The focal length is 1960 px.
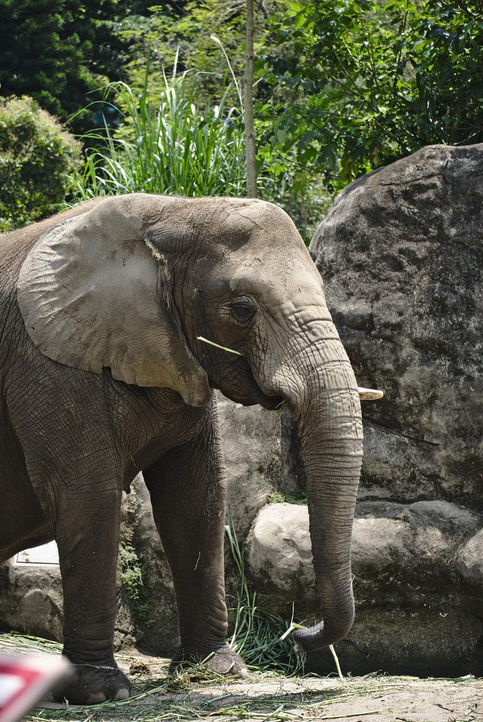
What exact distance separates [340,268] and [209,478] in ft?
10.5

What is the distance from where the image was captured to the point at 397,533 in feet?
41.0

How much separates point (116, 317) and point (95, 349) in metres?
0.20

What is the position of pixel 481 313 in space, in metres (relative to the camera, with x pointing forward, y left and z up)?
(13.42, -1.64, 0.33)

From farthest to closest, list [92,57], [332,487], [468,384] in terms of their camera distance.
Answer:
[92,57] > [468,384] > [332,487]

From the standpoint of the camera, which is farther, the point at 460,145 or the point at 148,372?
the point at 460,145

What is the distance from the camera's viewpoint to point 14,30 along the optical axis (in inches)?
1618

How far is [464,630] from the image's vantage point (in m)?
12.4

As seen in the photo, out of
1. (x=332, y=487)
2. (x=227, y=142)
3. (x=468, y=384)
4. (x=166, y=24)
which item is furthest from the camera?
(x=166, y=24)

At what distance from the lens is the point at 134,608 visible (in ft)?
44.9

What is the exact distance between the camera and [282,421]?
47.6 ft

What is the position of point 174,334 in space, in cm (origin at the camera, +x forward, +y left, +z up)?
(977, 33, 13)

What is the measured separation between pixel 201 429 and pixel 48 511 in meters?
1.51

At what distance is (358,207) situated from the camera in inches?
555

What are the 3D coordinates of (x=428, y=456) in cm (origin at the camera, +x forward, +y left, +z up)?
(1345, -128, -66)

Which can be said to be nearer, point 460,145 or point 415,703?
point 415,703

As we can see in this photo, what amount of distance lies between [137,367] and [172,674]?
2.10 metres

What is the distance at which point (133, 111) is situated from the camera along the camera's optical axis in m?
20.5

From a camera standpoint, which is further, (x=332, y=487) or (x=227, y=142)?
(x=227, y=142)

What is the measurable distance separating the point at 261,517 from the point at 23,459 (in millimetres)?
3256

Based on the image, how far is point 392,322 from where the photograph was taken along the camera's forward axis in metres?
13.6

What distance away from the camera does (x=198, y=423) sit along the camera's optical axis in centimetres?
1104

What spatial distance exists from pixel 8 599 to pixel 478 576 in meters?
3.40
